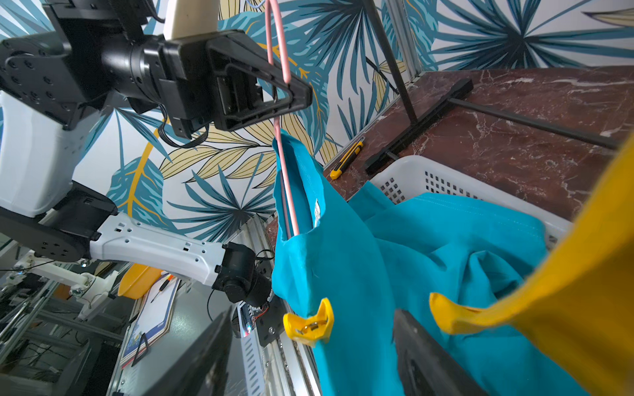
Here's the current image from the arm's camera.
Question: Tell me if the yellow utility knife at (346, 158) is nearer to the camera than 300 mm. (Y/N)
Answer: N

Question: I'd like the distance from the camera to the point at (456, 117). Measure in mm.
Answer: 528 mm

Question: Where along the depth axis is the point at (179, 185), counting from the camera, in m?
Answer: 0.650 m

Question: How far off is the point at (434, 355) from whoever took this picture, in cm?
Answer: 6.8 cm

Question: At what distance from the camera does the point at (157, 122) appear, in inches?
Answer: 22.4 in

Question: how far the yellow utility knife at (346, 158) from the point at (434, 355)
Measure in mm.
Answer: 603 mm

